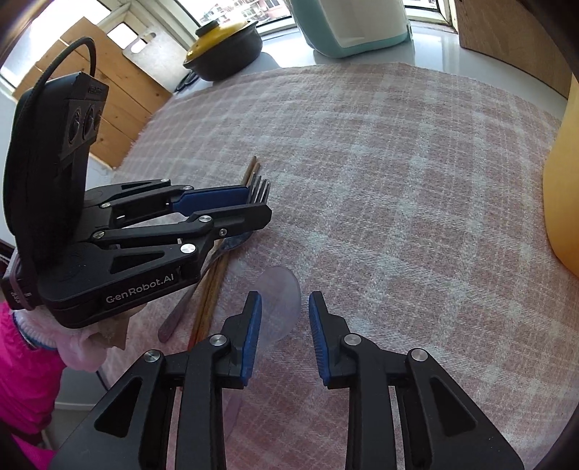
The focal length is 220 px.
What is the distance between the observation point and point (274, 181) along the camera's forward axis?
17.9cm

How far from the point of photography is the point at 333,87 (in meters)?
0.193

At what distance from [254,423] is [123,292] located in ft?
0.407

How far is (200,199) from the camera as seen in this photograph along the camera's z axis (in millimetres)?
148

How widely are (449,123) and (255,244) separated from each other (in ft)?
0.625

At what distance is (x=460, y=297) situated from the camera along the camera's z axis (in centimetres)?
9.4

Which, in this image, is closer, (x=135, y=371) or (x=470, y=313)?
(x=135, y=371)

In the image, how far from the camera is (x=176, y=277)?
9.0cm

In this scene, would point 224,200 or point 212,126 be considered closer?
point 224,200

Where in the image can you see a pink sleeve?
(25, 362)

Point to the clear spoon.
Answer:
(280, 297)

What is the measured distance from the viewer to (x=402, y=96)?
0.503 feet

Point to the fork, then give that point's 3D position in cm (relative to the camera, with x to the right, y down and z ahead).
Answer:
(261, 188), at (-1.9, -4.0, 16.7)

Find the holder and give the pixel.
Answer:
(565,203)

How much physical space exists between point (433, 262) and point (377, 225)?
0.042 m

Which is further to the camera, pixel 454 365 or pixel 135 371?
pixel 454 365

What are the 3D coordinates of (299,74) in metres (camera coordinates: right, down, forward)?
(0.018, -0.216, 0.230)

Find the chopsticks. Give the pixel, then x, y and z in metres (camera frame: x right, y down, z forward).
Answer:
(214, 289), at (-0.056, 0.039, 0.167)

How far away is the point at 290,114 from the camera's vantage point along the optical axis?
203mm

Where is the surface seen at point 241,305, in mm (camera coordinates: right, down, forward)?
(-32, 46, 153)

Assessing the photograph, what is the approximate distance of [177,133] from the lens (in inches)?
12.48

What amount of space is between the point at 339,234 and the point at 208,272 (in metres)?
0.107
